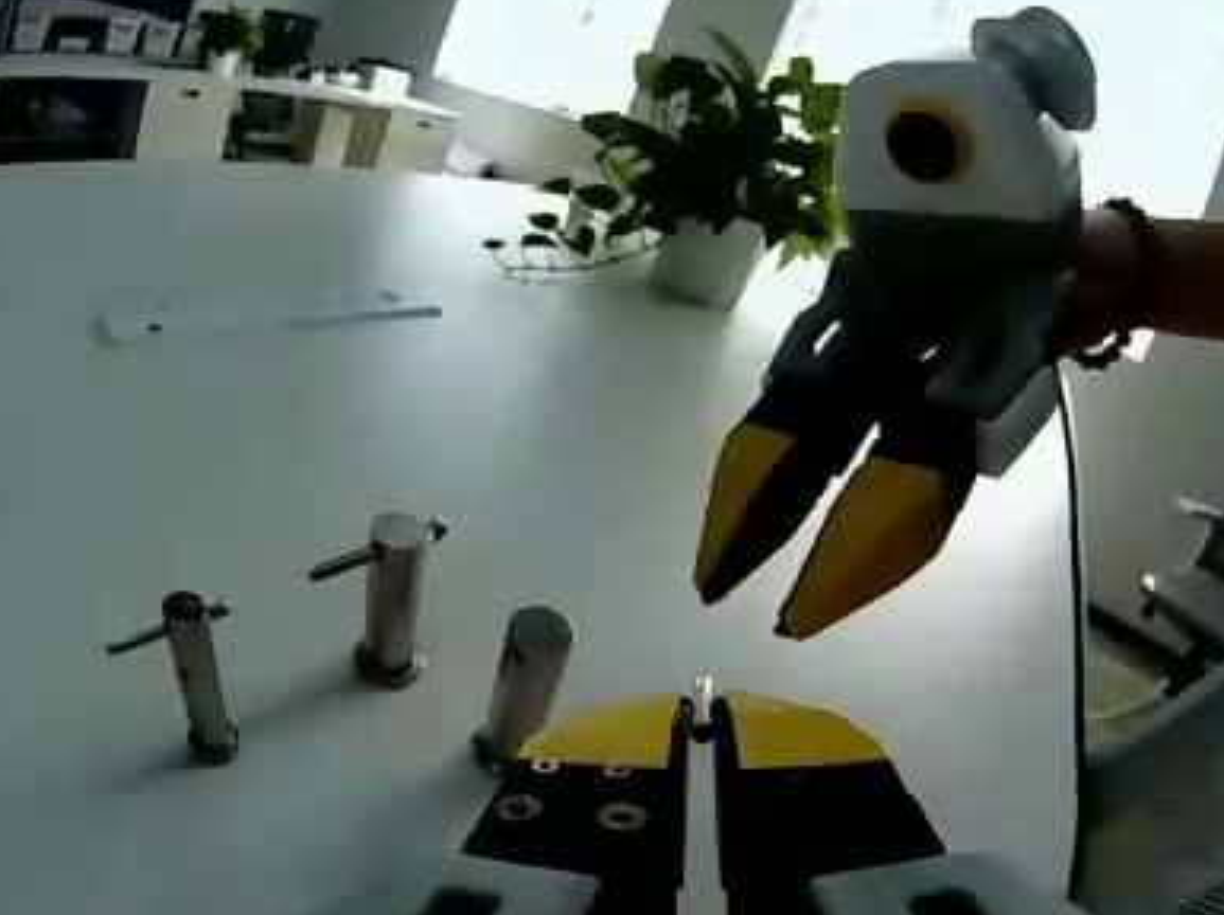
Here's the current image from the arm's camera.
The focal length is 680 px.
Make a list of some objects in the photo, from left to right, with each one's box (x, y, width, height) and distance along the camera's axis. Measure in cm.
metal cylinder: [162, 591, 76, 171], 13.1 cm
green potted plant: [194, 3, 70, 70], 221.4 cm
metal cylinder: [353, 512, 89, 177], 19.3 cm
metal cylinder: [474, 607, 101, 168], 17.6 cm
green potted plant: [505, 29, 337, 279], 79.0 cm

